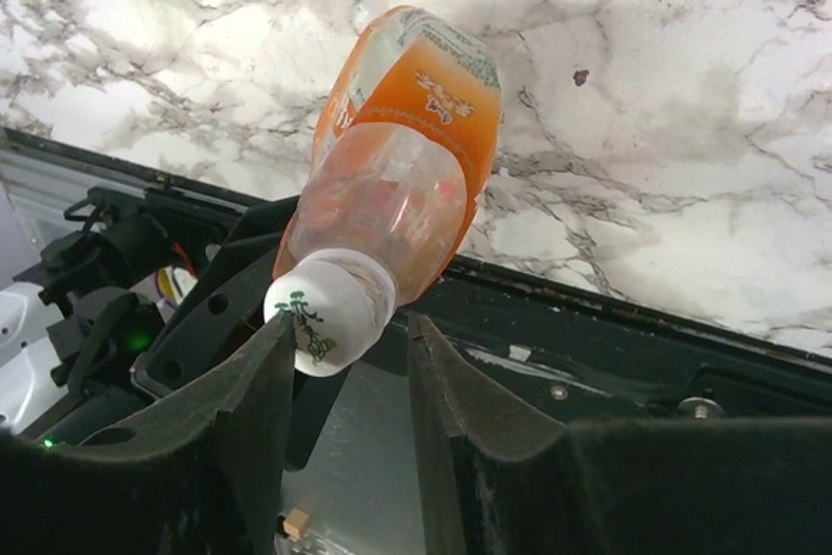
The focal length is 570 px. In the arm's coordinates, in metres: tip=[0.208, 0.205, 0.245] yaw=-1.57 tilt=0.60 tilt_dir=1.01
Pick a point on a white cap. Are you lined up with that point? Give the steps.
White cap: at (338, 321)
Where the gripper would land if lowered straight down: (354, 328)
Gap right in the image ≈ -0.002 m
Gap up in the image ≈ 0.004 m
Image right, in the arm's axes = (cos(yaw), sin(yaw)) = (cos(-1.57), sin(-1.57)) = (0.001, -1.000)
Image up, in the arm's axes = (-sin(yaw), cos(yaw)) = (1.000, 0.001)
Move = gap right · image right + gap up · image up = -0.002 · (0.001, -1.000) + 0.004 · (1.000, 0.001) = (0.004, 0.002) m
Target = tip + move = (0.208, 0.205) + (0.004, 0.002) = (0.212, 0.207) m
Length of the move = √(0.004² + 0.002²) = 0.004 m
Lined up (within 0.02 m)? 0.004 < 0.02, so yes
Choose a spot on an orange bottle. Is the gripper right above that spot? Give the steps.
Orange bottle: at (408, 124)
Where the gripper would land if lowered straight down: (354, 328)
Gap right in the image ≈ -0.015 m (measured in the arm's xy plane; from this camera angle, the point appears right of the landing spot)
Gap up in the image ≈ 0.035 m
Image right, in the arm's axes = (cos(yaw), sin(yaw)) = (cos(-1.57), sin(-1.57)) = (0.001, -1.000)
Image up, in the arm's axes = (-sin(yaw), cos(yaw)) = (1.000, 0.001)
Move = gap right · image right + gap up · image up = -0.015 · (0.001, -1.000) + 0.035 · (1.000, 0.001) = (0.035, 0.015) m
Target = tip + move = (0.208, 0.205) + (0.035, 0.015) = (0.243, 0.220) m
Length of the move = √(0.035² + 0.015²) = 0.038 m
Lined up (within 0.02 m)? 0.038 ≥ 0.02, so no
